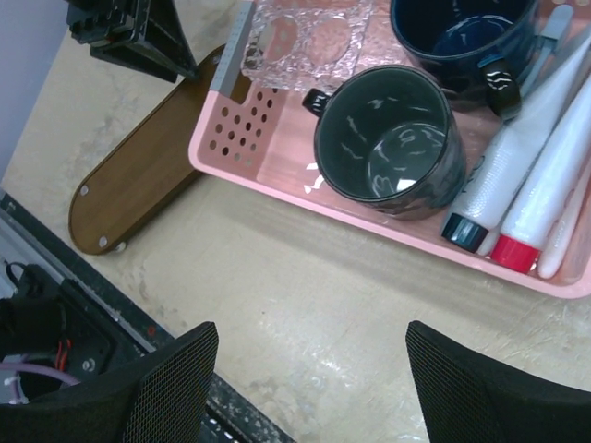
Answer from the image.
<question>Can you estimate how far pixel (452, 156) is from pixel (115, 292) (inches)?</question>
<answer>15.8 in</answer>
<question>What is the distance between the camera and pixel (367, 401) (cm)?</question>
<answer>31.3 cm</answer>
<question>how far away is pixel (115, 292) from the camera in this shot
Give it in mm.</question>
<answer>475 mm</answer>
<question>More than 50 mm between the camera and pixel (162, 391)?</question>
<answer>Yes</answer>
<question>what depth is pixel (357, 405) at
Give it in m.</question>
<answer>0.316 m</answer>
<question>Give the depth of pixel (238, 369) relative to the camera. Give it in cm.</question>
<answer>37.6 cm</answer>
